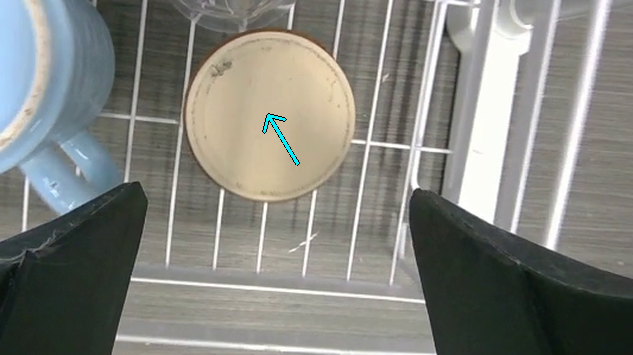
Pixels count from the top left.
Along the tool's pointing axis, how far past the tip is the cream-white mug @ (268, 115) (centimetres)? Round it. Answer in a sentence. In the pointing direction, the distance still to close between the jaws and the cream-white mug @ (268, 115) is 4 cm.
